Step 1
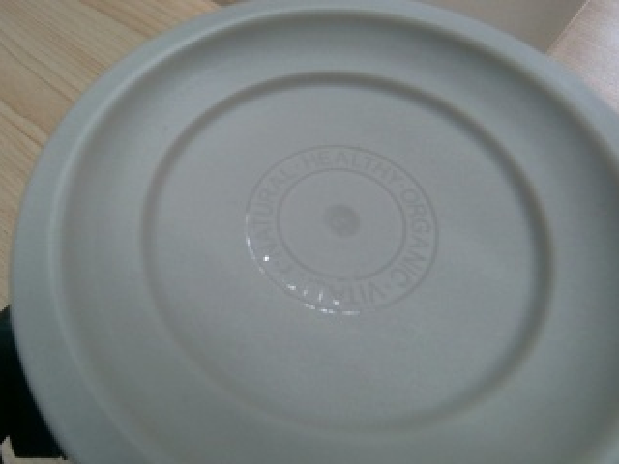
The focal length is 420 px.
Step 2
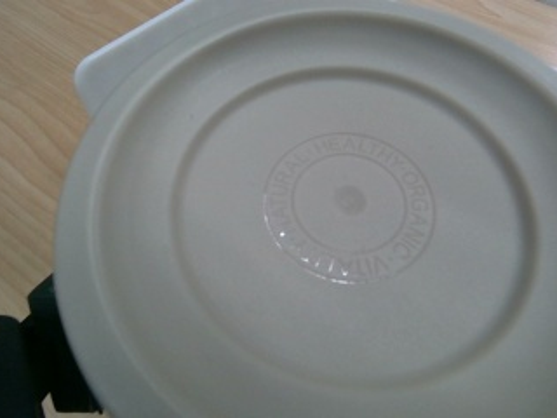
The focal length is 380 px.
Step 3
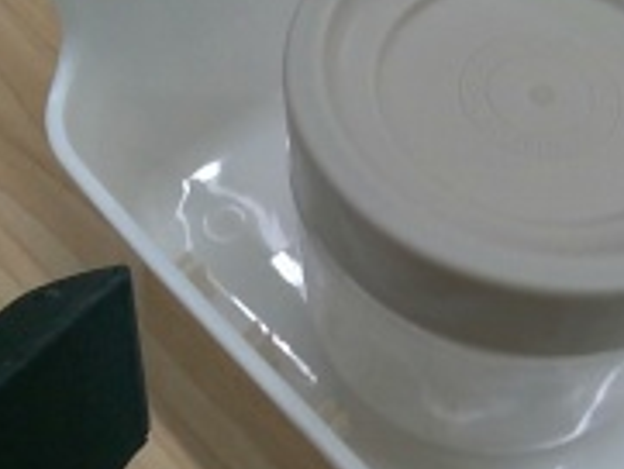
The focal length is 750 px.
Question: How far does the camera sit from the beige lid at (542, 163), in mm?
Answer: 111

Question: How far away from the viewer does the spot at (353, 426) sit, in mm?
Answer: 174

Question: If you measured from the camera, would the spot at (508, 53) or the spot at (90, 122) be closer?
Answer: spot at (508, 53)

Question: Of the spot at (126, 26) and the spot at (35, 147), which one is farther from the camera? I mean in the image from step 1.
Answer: spot at (126, 26)

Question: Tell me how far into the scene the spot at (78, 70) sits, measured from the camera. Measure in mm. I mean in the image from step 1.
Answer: 177

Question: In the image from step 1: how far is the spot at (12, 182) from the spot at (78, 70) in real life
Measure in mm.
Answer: 62

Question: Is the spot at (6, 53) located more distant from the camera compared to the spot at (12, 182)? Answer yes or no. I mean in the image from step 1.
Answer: yes

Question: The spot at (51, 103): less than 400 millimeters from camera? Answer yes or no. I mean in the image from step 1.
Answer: yes

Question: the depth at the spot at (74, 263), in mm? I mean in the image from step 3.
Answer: 204

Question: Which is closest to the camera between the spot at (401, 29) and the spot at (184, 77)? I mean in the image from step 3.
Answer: spot at (401, 29)

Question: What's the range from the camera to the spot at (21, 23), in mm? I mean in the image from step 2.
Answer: 315

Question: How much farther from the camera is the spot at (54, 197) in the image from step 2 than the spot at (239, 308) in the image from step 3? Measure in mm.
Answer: 33

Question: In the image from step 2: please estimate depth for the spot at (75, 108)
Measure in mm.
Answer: 263

